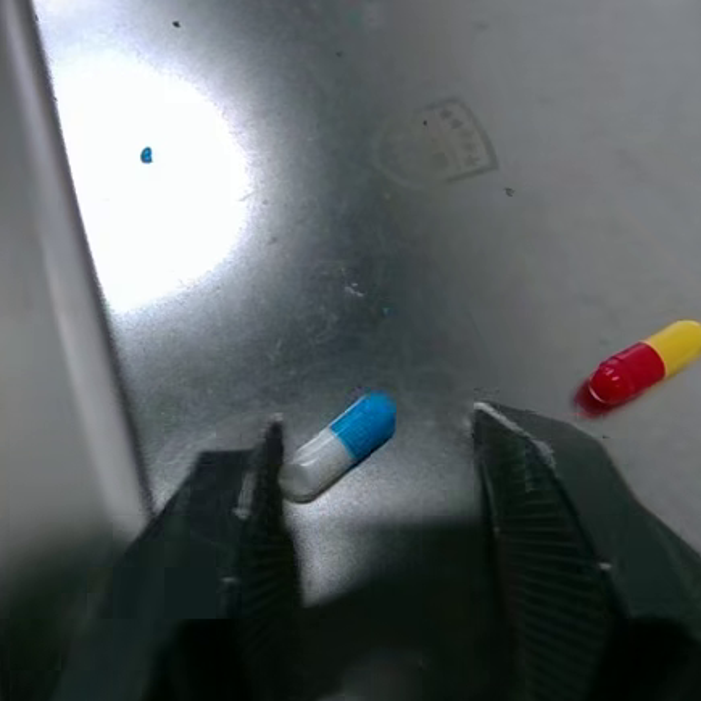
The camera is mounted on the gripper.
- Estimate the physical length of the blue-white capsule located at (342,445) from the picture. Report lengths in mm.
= 23
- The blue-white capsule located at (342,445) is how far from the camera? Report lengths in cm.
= 10.1
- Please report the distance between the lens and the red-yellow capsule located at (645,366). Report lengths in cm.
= 10.4
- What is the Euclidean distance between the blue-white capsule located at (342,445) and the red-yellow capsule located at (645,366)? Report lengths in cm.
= 5.2
